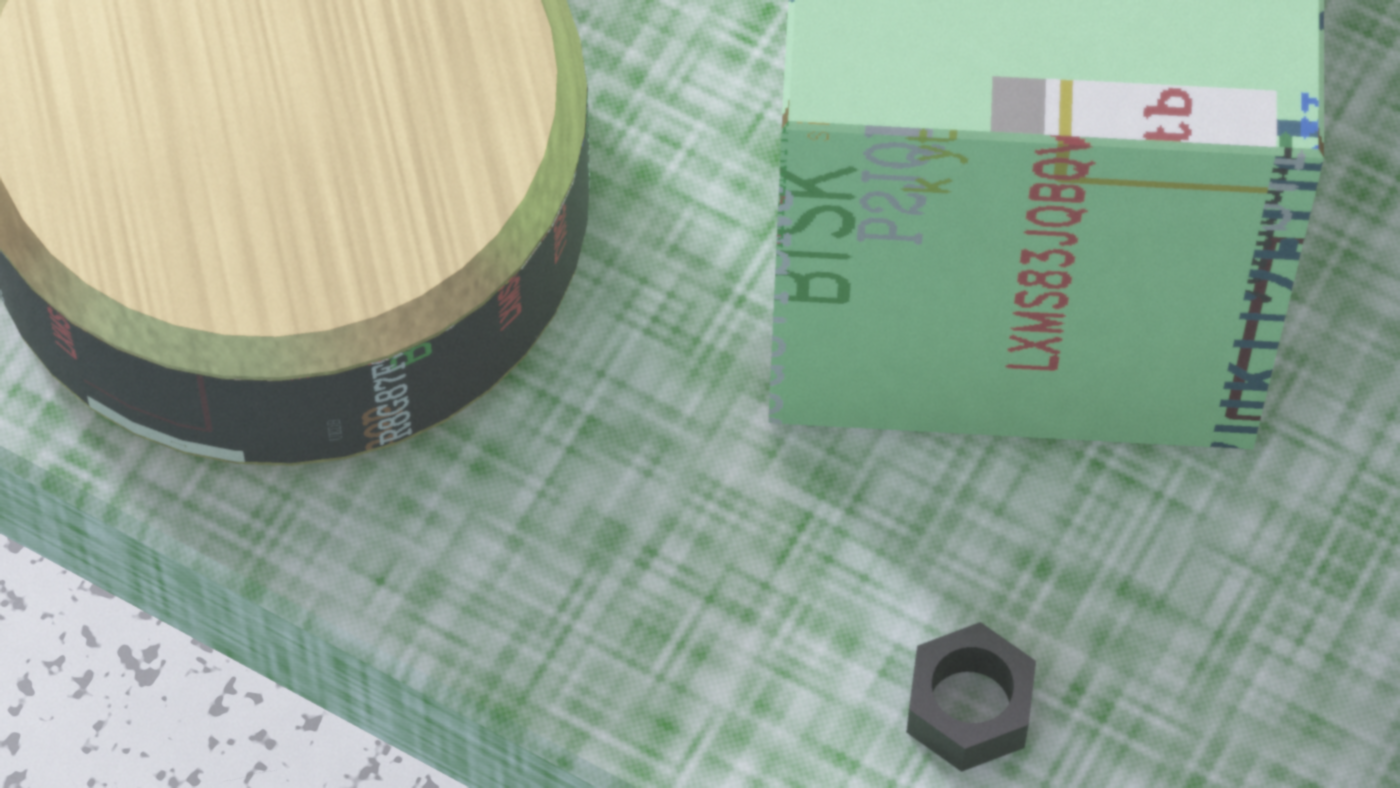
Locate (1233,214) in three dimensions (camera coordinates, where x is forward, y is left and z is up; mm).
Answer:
(638, -67, 23)

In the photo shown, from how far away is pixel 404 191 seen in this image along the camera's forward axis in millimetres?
675

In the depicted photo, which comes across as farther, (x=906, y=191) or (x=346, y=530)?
(x=346, y=530)

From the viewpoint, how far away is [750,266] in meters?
0.710

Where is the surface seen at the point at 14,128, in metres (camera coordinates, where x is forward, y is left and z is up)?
(0.679, 0.092, 0.036)

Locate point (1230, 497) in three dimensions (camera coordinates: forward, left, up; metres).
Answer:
(0.695, -0.073, -0.014)

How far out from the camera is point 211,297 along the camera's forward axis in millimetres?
668

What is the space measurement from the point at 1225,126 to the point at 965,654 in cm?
9.1

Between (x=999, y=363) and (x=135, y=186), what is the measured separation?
0.118 meters

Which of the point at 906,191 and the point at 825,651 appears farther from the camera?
the point at 825,651

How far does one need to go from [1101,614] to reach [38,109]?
0.521ft

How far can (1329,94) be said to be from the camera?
0.723 meters

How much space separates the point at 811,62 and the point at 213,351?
0.094m

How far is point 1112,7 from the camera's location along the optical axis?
0.632 meters

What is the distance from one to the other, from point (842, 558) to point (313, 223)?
3.37 inches

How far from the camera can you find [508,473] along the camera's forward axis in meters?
0.696

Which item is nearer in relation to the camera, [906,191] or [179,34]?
[906,191]

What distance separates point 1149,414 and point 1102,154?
7.2 cm

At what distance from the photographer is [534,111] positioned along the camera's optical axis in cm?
68.1

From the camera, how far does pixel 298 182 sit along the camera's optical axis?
26.61 inches

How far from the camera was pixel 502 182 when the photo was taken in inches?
26.62
